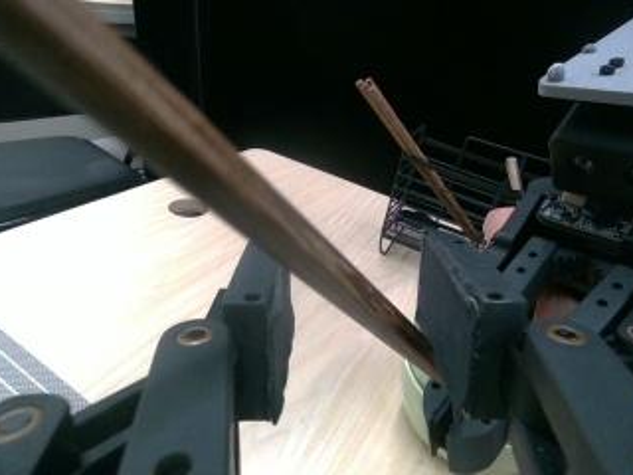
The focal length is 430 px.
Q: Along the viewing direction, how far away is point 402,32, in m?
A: Its depth is about 1.026 meters.
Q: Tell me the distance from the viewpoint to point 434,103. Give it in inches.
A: It's 41.0 inches away.
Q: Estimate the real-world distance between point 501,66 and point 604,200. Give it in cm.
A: The distance is about 87.5 centimeters.
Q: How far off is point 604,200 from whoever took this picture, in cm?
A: Maybe 16.3 centimeters.
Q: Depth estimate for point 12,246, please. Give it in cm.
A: I'd say 42.1 centimeters.
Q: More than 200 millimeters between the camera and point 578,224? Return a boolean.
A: false
